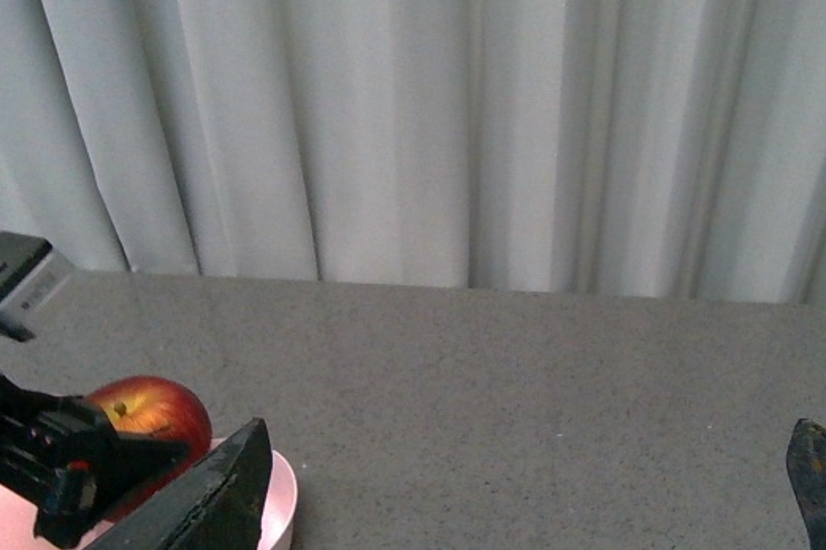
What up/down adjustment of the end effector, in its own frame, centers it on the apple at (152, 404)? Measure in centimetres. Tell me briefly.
Go 16.9 cm down.
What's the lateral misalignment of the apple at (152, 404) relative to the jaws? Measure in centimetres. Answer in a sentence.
I need to move sideways to line up with the apple at (152, 404), and the move is 19.0 cm left.
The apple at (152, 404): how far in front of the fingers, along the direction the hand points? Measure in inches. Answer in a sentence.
The fingertips would draw even with the apple at (152, 404) after a forward move of 8.1 in.
